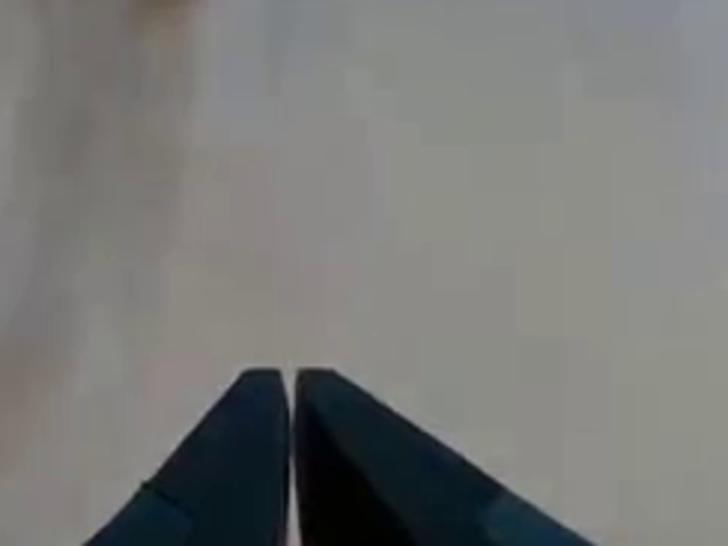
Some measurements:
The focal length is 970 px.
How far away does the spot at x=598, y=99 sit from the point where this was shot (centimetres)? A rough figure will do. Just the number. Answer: 23
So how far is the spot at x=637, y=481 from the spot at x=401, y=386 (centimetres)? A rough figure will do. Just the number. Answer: 5
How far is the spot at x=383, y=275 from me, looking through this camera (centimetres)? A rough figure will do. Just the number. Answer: 20
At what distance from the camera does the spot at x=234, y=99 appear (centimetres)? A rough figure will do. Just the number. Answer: 22
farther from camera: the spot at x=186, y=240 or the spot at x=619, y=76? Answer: spot at x=619, y=76
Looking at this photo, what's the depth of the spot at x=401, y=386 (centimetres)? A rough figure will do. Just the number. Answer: 19
